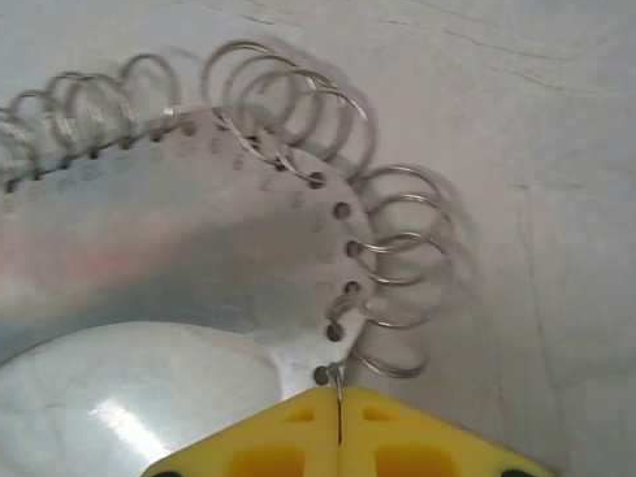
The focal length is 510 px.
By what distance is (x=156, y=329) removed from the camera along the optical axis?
0.13m

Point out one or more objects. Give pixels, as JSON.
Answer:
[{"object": "ring", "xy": [354, 250]}]

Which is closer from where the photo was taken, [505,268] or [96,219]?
[505,268]

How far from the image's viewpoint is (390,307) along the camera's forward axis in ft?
0.37

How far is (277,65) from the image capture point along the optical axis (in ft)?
0.43

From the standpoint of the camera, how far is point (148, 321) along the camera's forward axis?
0.13m

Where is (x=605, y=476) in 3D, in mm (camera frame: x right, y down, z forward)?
(55, 46, 98)

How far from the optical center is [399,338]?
112mm

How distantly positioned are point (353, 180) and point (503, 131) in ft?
0.12

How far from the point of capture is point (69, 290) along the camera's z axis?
136 mm

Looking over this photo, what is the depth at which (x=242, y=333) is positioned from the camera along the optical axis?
4.81 inches

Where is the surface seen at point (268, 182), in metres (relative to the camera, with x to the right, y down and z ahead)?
(-0.012, -0.014, 0.124)

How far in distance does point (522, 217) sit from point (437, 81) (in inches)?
1.48

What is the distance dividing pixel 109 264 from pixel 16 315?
1.25 inches

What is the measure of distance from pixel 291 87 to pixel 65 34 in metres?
0.08

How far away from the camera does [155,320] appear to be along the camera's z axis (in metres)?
0.13

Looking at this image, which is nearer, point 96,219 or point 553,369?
point 553,369
